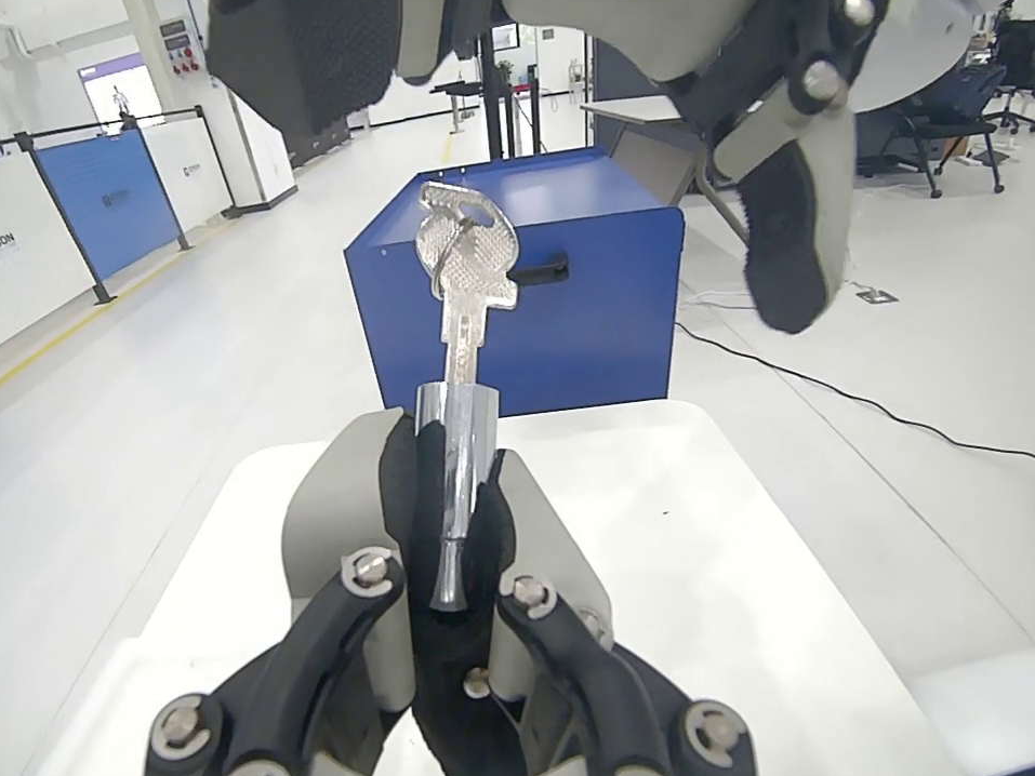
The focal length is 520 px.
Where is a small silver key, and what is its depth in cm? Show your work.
Position in the image: (468, 248)
Opposite edges: (432, 282), (514, 282)
Size in pixels = 514 - 432 = 82 px
Actual size ≈ 2.2 cm
Depth = focal length · actual size / size in pixels = 520 · 2.2 / 82 = 14.0 cm
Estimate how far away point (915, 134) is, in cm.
306.4
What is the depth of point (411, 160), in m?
6.03
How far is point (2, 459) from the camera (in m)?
2.08
